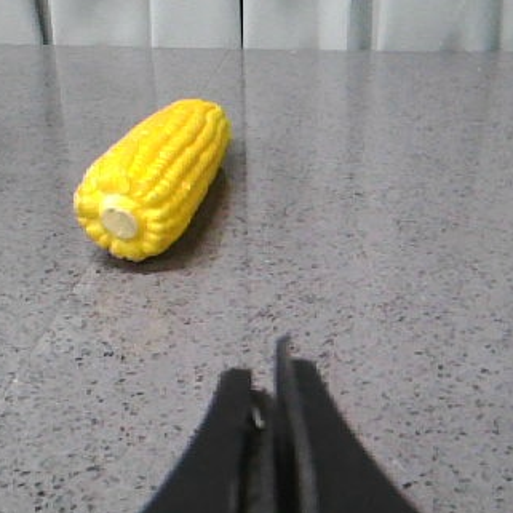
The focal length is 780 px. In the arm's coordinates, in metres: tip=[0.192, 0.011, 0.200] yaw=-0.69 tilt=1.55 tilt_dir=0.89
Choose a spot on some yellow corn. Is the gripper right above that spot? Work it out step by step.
Yellow corn: pixel (138, 197)
Where the gripper would land: below the image
Offset right in the image ≈ -0.059 m
Offset up in the image ≈ 0.217 m
Image right, in the arm's axes = (cos(yaw), sin(yaw)) = (cos(-0.69), sin(-0.69)) = (0.771, -0.637)
Image up, in the arm's axes = (-sin(yaw), cos(yaw)) = (0.637, 0.771)
Move = offset right × image right + offset up × image up = -0.059 × (0.771, -0.637) + 0.217 × (0.637, 0.771) = (0.093, 0.205) m
New position = tip + move = (0.192, 0.011) + (0.093, 0.205) = (0.285, 0.216) m
Distance to move = √(0.093² + 0.205²) = 0.225 m
Lined up (within 0.02 m)? 0.225 ≥ 0.02, so no
